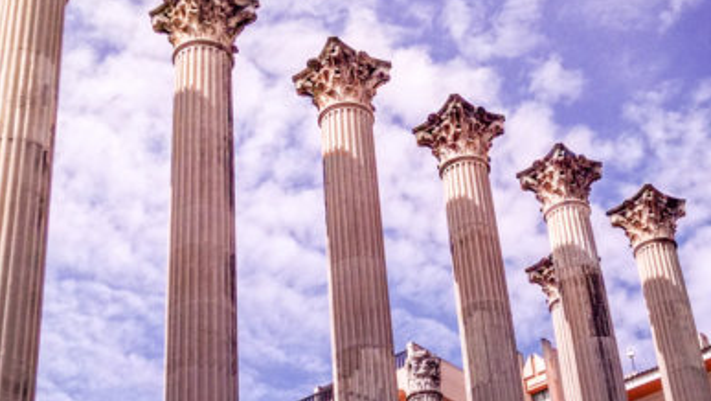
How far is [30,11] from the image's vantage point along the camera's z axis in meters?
17.5

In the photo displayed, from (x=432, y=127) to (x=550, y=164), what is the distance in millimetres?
3347

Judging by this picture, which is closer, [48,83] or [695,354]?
[48,83]

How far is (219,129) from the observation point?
62.0ft

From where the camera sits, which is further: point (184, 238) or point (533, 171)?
point (533, 171)

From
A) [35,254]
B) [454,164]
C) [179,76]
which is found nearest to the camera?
[35,254]

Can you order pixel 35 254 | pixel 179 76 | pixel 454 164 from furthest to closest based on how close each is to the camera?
pixel 454 164
pixel 179 76
pixel 35 254

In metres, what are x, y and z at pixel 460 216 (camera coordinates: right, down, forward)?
(2.04, 0.30, 22.58)

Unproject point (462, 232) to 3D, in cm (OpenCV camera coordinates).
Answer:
(206, 62, 2233)

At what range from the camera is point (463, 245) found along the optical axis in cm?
2215

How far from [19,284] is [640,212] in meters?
15.5

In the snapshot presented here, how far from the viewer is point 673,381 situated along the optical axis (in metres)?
23.8

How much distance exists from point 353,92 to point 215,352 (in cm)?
714

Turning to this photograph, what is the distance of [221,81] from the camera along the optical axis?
64.1 ft

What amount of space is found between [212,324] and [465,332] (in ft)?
19.8

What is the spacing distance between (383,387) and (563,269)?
24.0 feet

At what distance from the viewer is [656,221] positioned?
85.0 feet

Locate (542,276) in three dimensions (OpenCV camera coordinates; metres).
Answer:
(4.78, 1.93, 29.26)

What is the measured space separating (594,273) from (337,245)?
262 inches

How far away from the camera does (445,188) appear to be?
23.2 m

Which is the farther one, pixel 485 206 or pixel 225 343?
pixel 485 206

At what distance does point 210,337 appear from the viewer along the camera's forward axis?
1673cm

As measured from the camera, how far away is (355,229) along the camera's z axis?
799 inches
